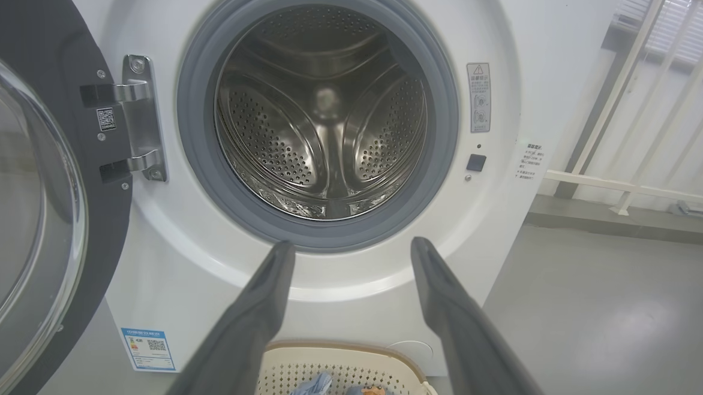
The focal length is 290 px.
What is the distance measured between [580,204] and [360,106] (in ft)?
4.823

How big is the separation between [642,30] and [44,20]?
1.806 metres

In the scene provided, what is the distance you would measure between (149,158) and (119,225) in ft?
0.264

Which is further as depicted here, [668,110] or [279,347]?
[668,110]

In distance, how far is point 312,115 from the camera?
0.695 meters

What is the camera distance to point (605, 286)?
98.3 cm

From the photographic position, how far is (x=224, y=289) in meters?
0.428

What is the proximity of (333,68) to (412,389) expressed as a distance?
64.0cm

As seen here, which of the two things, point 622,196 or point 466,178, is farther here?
point 622,196

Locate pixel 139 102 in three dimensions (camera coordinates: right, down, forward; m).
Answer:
(-0.224, -0.101, 0.319)

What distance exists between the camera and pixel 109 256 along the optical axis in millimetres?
312

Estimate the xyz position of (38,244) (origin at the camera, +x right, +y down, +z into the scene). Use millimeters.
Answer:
(-248, 37, 228)

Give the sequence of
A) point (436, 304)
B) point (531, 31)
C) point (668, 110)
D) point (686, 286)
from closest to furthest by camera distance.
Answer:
point (436, 304) < point (531, 31) < point (686, 286) < point (668, 110)

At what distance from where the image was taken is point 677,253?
129.0cm

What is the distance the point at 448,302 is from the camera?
7.3cm

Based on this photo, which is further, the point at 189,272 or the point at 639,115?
the point at 639,115

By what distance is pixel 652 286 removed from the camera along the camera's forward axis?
101.7 centimetres

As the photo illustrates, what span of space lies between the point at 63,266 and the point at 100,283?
12.3 centimetres

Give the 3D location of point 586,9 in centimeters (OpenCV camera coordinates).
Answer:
(25.0, -20.1, 30.3)

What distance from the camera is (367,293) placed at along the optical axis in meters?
0.455

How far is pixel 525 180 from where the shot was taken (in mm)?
388

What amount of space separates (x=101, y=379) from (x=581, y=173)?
6.311 ft

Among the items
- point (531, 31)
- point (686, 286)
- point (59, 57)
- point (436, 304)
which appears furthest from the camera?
point (686, 286)
